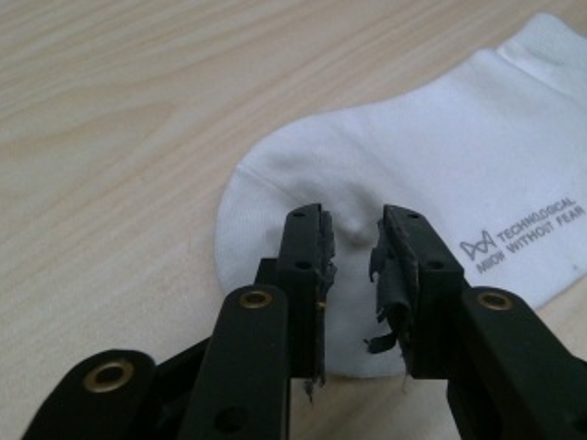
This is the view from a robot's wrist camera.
Which has the larger depth value, the point at x=448, y=308 or the point at x=228, y=138? point at x=228, y=138
How far does the point at x=142, y=120 lie from the point of view of this shot? [centimeters] A rough figure will do. Just the number. 14
The point at x=466, y=343: less than 15 cm from camera? yes
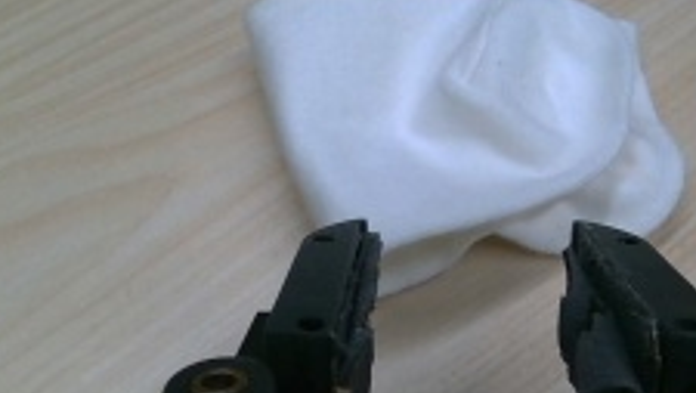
Which has the larger depth value, the point at x=465, y=60 or the point at x=344, y=323? point at x=465, y=60
How far does the point at x=255, y=379 lie from the point of view of this shot? [centimeters] A rough figure will do. Just the number. 7
The point at x=233, y=227: less than 20 cm from camera? yes
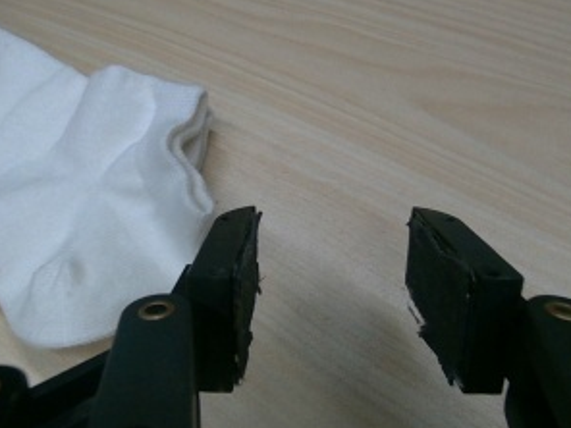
Which has the larger depth value, the point at x=135, y=80 or the point at x=81, y=222? point at x=135, y=80
How far does the point at x=307, y=203 lie from the point of view of this shot? [centimeters] A rough figure will do. Just the number. 14
The point at x=425, y=147: less than 8 cm from camera? no
